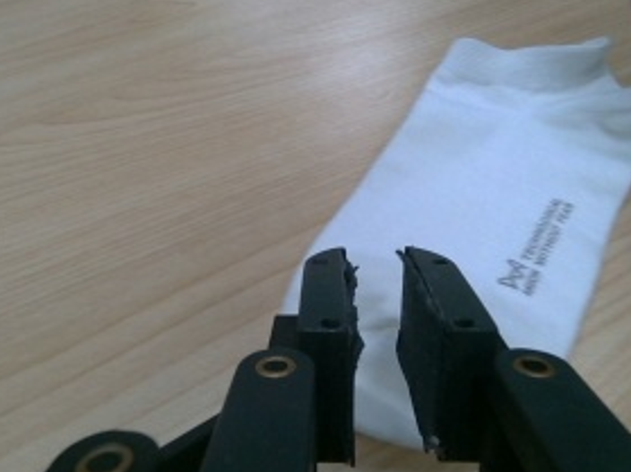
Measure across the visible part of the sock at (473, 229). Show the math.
True size: about 8.0 cm
Edges: (370, 171), (588, 295)
Apparent size = sqrt((588 - 370)^2 + (295 - 171)^2) = 251 px
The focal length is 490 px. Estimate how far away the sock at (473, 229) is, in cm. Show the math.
Depth = focal length * true size / apparent size = 490 * 8.0 / 251 = 15.6 cm
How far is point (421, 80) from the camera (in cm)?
20.2
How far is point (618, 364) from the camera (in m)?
0.134
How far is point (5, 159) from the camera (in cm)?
18.1
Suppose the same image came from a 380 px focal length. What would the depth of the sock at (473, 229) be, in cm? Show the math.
Depth = focal length * true size / apparent size = 380 * 8.0 / 251 = 12.1 cm
